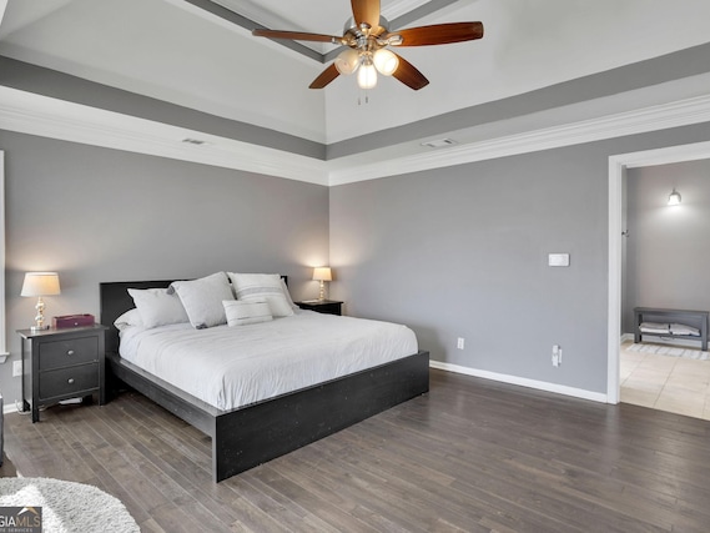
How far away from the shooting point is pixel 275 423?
104 inches

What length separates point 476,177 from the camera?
4443 millimetres

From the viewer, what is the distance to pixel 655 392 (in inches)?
155

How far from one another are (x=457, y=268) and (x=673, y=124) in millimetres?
2277

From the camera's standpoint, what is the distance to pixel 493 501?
219 cm

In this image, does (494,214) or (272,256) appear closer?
(494,214)

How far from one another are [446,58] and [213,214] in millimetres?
2918

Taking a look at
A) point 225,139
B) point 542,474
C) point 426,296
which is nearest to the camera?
point 542,474

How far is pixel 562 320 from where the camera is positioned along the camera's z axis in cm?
392

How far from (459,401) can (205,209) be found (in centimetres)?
334

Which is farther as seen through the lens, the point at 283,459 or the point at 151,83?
the point at 151,83

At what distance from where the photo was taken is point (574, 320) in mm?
3844

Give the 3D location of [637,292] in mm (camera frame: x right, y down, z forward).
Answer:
(4396, 407, 6364)

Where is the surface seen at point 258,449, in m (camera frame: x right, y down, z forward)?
(-0.60, 1.14, 2.58)

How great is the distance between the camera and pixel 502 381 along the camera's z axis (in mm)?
4295

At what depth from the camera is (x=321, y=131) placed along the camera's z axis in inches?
195

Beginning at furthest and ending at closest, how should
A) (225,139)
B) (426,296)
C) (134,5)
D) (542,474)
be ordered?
(426,296)
(225,139)
(134,5)
(542,474)

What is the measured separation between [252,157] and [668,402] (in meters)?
4.92

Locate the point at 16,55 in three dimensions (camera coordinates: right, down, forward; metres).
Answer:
(-2.38, -1.49, 2.95)

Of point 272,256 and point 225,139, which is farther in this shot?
point 272,256

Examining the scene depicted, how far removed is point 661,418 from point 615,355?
574mm

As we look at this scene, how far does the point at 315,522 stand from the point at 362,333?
1603 mm

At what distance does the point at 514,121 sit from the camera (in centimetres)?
361
